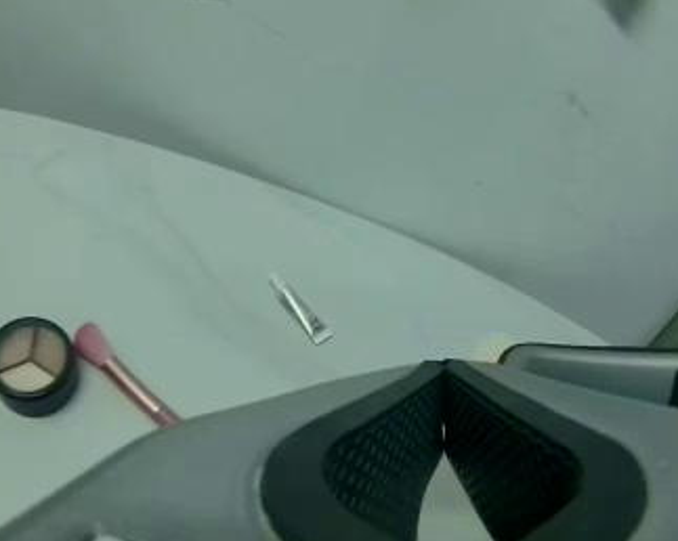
Could you tell me how far apart the small tube seen at (x=301, y=311) and the spot at (x=315, y=269) really are? Tell me briefly.
Answer: My estimate is 2.6 inches.
the small tube seen at (x=301, y=311) further than 20 inches from cam
Answer: No
How far would I have to move to get from the spot at (x=454, y=38) to the spot at (x=284, y=145) in a straight line? Tell me briefly.
Answer: ~10.2 inches
From the camera's viewpoint, is the spot at (x=471, y=288) closer in than the spot at (x=315, y=269)?
Answer: No
The spot at (x=326, y=217) — depth? Tell me briefly.
Answer: Roughly 16.6 inches from the viewpoint.
